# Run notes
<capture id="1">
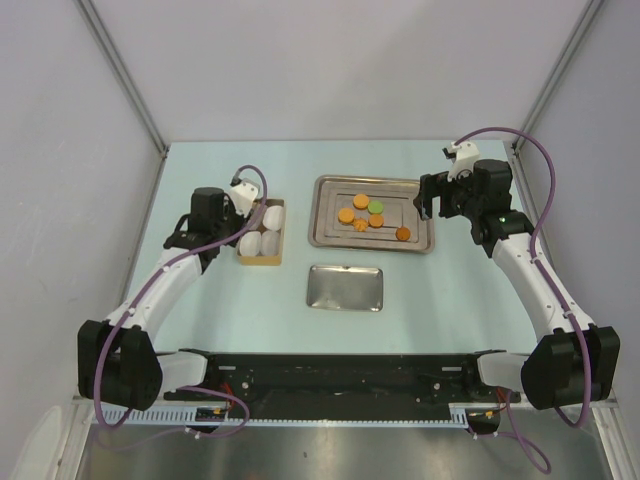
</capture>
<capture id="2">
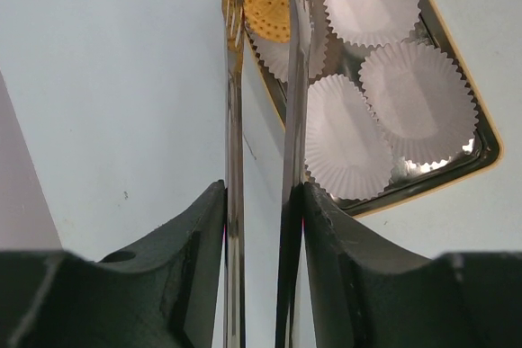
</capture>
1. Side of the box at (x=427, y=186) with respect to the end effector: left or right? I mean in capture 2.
right
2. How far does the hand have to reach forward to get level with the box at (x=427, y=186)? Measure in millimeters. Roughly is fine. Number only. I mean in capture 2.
38
